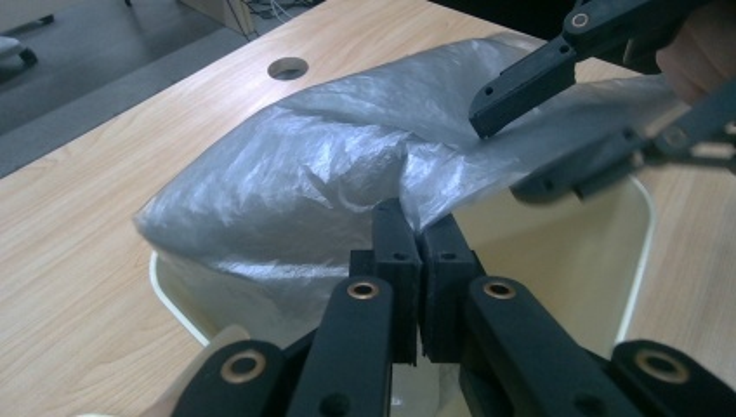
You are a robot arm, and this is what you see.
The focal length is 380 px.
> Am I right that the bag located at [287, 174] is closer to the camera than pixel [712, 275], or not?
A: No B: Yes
B
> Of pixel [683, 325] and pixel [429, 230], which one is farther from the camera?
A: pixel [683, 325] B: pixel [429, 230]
A
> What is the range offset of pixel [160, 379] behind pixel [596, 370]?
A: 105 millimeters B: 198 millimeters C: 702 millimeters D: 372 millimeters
B
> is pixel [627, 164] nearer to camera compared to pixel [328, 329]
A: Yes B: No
B
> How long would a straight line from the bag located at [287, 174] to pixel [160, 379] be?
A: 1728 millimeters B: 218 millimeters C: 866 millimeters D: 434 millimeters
B
